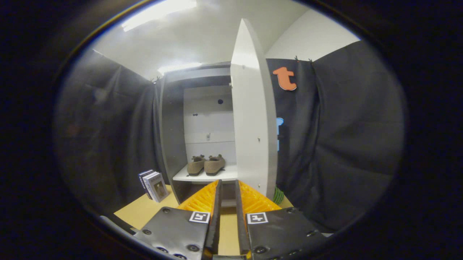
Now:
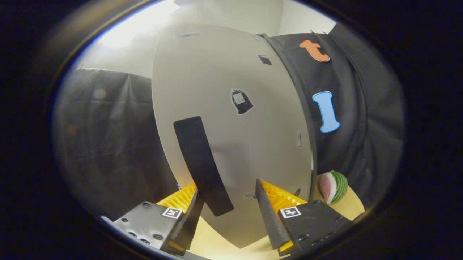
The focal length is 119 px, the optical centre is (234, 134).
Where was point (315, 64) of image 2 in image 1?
[281, 91]
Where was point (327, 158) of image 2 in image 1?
hidden
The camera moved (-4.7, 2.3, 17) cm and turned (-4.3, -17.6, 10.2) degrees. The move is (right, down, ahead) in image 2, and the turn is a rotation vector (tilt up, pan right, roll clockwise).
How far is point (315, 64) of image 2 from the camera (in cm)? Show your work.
Same point in image 1: (281, 91)
Lens distortion: too large to triangulate
Depth by eye ~ 56.1 cm
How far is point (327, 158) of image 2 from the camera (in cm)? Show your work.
Same point in image 1: hidden, so can't triangulate
Depth by eye ~ 68.1 cm
